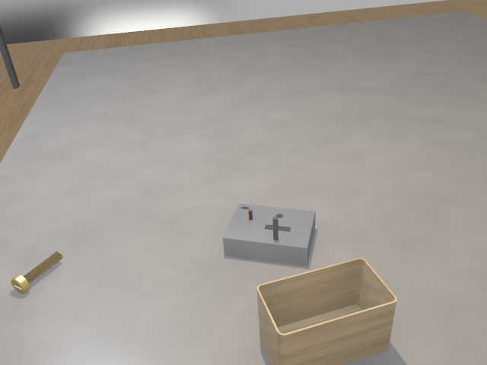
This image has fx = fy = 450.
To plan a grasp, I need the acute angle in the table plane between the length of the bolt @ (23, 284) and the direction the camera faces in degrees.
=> 31
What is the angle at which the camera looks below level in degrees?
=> 31
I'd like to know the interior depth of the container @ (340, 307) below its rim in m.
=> 0.054
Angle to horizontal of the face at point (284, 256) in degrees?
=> 90
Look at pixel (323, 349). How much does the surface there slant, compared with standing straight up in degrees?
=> 0
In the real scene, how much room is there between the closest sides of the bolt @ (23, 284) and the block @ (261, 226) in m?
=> 0.171
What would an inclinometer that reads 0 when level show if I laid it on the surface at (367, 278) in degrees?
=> 90
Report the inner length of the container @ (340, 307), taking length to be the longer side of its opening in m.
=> 0.093
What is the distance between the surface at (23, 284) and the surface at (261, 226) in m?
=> 0.241
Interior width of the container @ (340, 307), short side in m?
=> 0.051
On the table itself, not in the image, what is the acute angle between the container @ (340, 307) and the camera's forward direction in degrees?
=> 75
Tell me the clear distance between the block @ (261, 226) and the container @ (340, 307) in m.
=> 0.061
